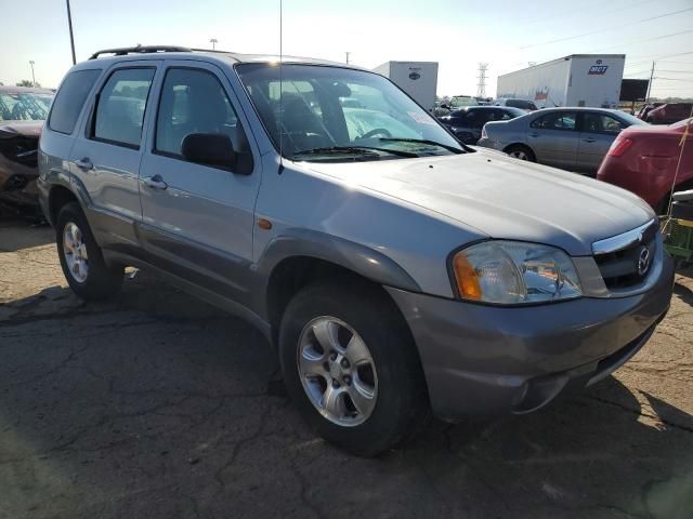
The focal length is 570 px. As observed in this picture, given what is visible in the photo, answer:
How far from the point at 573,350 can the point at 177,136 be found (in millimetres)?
2500

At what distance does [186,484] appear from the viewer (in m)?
2.44

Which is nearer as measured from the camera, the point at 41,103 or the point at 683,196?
the point at 683,196

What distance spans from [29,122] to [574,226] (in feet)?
25.5

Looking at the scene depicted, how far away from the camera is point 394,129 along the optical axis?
3.49 meters

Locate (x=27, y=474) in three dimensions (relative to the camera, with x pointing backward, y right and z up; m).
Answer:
(-2.51, -1.40, -0.94)

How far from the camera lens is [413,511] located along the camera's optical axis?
228 centimetres

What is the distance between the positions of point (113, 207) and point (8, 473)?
1901mm

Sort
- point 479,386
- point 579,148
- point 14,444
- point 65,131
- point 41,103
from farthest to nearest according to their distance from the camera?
point 579,148 > point 41,103 > point 65,131 > point 14,444 > point 479,386

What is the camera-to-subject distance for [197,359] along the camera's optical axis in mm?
3676

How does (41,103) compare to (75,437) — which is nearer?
(75,437)

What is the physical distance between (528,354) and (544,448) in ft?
2.90

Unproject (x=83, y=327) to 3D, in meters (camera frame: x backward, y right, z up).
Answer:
(-4.20, -1.93, -0.50)

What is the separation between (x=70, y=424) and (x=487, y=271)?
2.23 metres

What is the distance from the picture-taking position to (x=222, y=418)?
2.97m

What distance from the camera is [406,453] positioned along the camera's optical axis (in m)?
2.65

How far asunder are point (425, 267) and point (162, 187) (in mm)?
1860

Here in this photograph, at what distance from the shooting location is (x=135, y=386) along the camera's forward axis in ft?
10.9

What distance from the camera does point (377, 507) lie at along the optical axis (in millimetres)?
2305

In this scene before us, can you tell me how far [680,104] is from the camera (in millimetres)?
24312

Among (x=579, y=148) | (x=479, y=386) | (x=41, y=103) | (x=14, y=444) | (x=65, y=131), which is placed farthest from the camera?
(x=579, y=148)

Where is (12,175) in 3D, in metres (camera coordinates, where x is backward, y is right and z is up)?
(-7.05, -4.13, 1.04)

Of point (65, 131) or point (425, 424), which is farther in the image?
point (65, 131)
